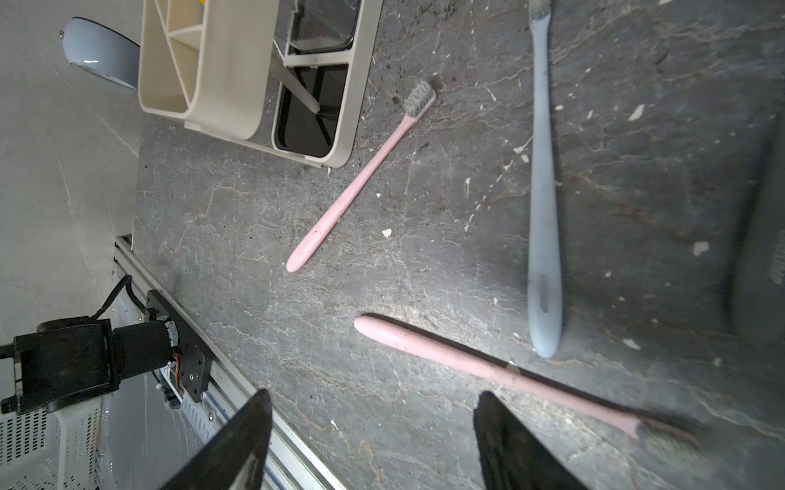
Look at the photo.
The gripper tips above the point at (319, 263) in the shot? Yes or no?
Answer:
No
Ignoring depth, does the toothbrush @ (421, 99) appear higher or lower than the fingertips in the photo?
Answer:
Higher
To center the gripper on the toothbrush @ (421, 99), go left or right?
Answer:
right
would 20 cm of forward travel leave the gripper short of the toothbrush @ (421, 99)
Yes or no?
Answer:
No
